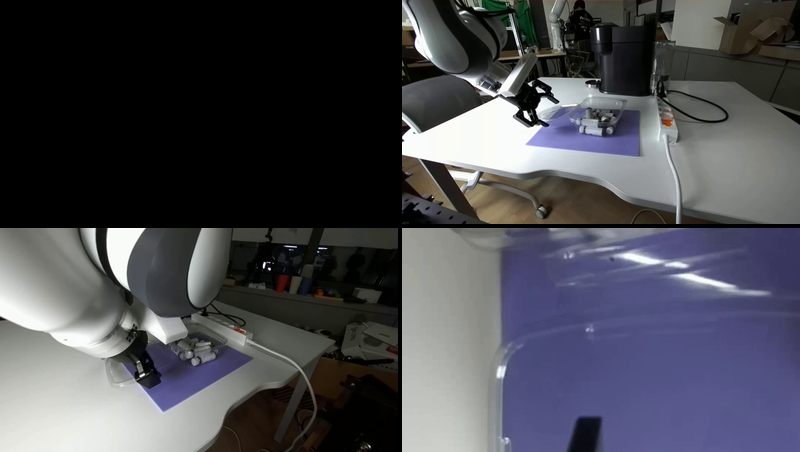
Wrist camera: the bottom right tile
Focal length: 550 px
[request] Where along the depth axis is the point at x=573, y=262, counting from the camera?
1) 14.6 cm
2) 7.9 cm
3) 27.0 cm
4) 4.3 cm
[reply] 3) 27.0 cm
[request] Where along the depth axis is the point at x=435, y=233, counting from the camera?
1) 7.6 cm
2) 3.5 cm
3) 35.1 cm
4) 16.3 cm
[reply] 3) 35.1 cm
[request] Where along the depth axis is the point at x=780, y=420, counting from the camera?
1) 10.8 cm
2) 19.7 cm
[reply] 2) 19.7 cm
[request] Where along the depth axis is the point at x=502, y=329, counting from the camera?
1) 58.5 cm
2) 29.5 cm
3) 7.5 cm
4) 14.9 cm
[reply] 2) 29.5 cm
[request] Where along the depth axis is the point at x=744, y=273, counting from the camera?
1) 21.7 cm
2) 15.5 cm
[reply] 1) 21.7 cm
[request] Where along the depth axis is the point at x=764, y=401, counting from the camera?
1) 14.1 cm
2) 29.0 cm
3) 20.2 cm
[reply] 3) 20.2 cm
